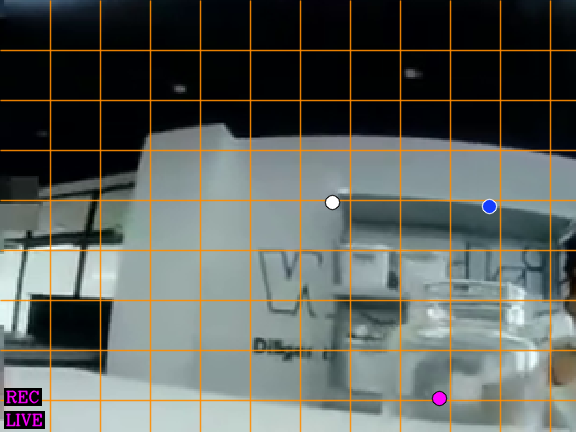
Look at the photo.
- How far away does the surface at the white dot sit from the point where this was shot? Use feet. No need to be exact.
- Close to 10 ft.
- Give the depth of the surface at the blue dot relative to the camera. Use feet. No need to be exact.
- 7 ft from the camera.
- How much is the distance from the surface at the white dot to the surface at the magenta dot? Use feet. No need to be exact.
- About 9 ft.
